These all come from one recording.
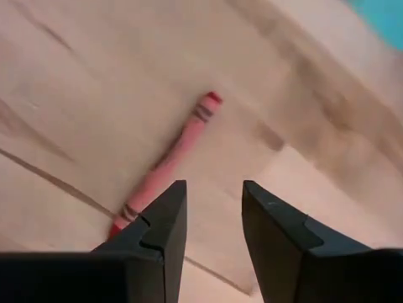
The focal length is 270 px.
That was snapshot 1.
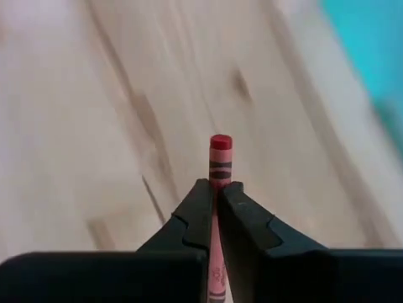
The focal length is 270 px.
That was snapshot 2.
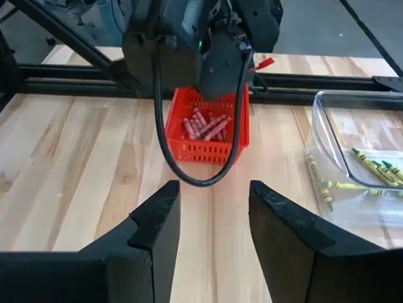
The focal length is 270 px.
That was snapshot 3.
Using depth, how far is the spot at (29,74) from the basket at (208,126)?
The distance separating the spot at (29,74) and the basket at (208,126) is roughly 36.9cm.
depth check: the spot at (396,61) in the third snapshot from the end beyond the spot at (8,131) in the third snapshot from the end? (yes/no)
yes
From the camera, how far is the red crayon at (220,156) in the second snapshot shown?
By my estimate, the red crayon at (220,156) in the second snapshot shown is 10.2cm from the camera.
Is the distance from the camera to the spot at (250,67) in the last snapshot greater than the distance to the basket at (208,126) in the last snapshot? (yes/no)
no
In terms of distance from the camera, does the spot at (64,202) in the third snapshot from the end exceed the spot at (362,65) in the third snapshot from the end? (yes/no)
no
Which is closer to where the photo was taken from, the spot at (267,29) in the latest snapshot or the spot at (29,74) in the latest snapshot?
Of the spot at (267,29) in the latest snapshot and the spot at (29,74) in the latest snapshot, the lower depth value goes to the spot at (267,29) in the latest snapshot.
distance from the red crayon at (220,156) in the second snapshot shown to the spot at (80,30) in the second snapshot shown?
As the crow flies, the red crayon at (220,156) in the second snapshot shown to the spot at (80,30) in the second snapshot shown is 14.1cm.
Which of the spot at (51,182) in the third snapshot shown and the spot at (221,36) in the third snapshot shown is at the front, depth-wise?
From the camera's viewpoint, the closer of the spot at (51,182) in the third snapshot shown and the spot at (221,36) in the third snapshot shown is the spot at (221,36) in the third snapshot shown.
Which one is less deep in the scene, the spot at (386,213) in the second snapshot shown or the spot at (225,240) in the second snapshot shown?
The nearer to the camera, of the spot at (386,213) in the second snapshot shown and the spot at (225,240) in the second snapshot shown, is the spot at (225,240) in the second snapshot shown.
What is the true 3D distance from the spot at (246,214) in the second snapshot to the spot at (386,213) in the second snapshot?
As the crow flies, the spot at (246,214) in the second snapshot to the spot at (386,213) in the second snapshot is 16.2cm.
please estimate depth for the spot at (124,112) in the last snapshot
Measured from the camera, the spot at (124,112) in the last snapshot is 47.2cm away.
